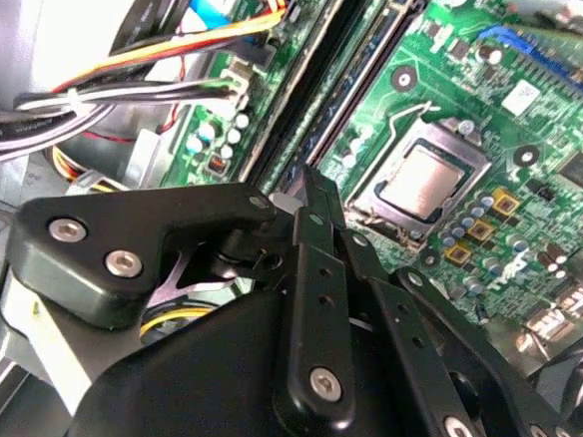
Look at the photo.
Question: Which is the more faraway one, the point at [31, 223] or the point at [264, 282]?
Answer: point at [264, 282]

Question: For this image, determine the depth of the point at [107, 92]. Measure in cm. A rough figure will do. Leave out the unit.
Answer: 14

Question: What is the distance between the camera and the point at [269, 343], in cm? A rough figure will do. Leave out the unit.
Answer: 8

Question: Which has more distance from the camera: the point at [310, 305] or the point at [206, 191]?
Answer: point at [206, 191]

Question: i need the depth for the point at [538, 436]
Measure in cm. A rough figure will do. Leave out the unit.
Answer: 8

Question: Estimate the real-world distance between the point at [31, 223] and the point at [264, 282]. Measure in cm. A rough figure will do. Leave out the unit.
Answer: 6

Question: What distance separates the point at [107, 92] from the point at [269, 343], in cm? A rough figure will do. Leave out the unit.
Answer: 11

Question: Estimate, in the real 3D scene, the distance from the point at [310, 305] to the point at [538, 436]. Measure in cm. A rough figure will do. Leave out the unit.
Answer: 5

